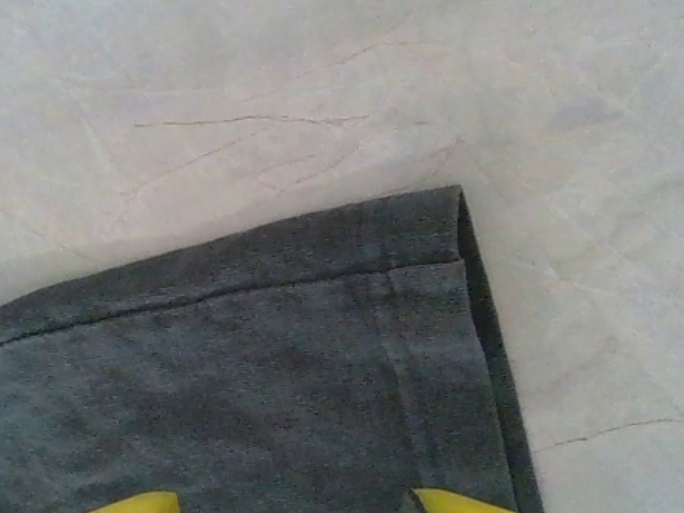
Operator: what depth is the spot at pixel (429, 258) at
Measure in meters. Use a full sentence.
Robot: Looking through the camera, the spot at pixel (429, 258) is about 0.141 meters away.
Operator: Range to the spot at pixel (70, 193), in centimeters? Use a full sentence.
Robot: The range from the camera to the spot at pixel (70, 193) is 16.4 centimeters.
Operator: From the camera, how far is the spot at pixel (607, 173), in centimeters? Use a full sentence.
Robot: In this image, the depth of the spot at pixel (607, 173) is roughly 14.3 centimeters.
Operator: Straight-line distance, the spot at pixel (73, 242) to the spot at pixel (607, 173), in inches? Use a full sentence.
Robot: Going straight from the spot at pixel (73, 242) to the spot at pixel (607, 173) covers 5.5 inches.
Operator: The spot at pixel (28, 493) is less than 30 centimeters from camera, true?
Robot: Yep
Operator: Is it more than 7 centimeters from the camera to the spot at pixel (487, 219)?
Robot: Yep
